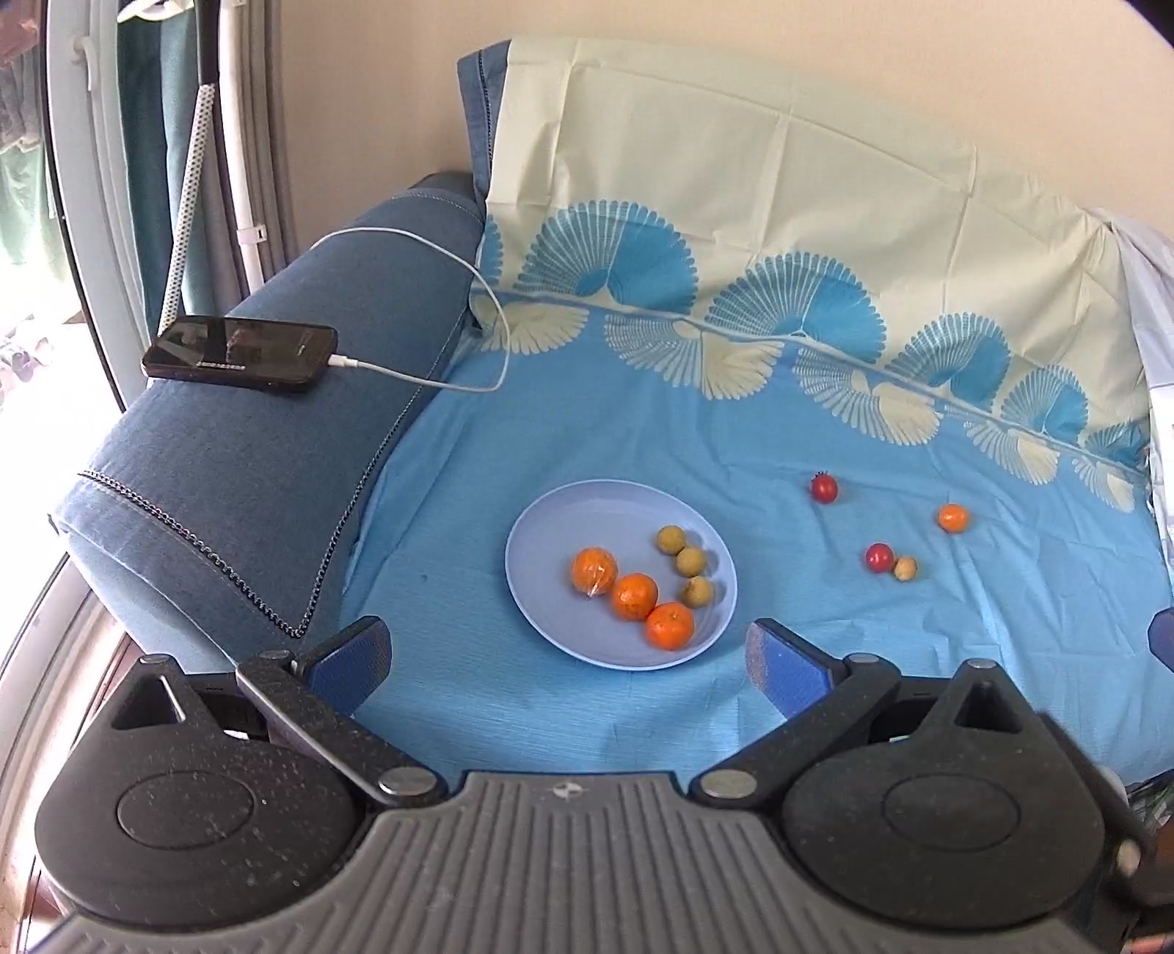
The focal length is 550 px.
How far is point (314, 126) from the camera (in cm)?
78.2
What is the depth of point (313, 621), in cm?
35.3
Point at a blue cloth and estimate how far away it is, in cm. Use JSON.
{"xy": [1037, 571], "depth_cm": 50.4}
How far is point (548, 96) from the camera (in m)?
0.59
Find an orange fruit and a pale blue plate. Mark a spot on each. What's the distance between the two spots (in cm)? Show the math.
Orange fruit: pixel (670, 624), depth ≈ 40.3 cm
Pale blue plate: pixel (617, 514), depth ≈ 50.5 cm
Difference in the image plane ≈ 8.6 cm
Depth difference = 50.5 - 40.3 = 10.2 cm
Total distance = sqrt(difference in the image plane^2 + depth difference^2) = sqrt(8.6^2 + 10.2^2) = 13.3 cm
